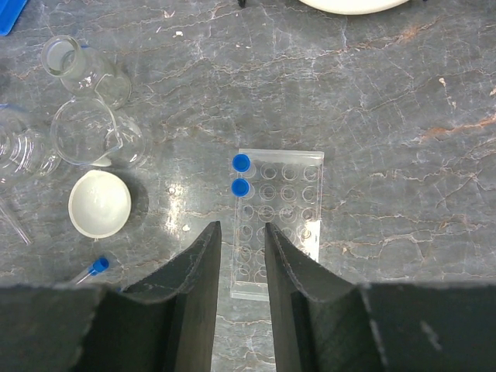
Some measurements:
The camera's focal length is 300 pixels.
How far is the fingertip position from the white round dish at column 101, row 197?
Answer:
8.2 inches.
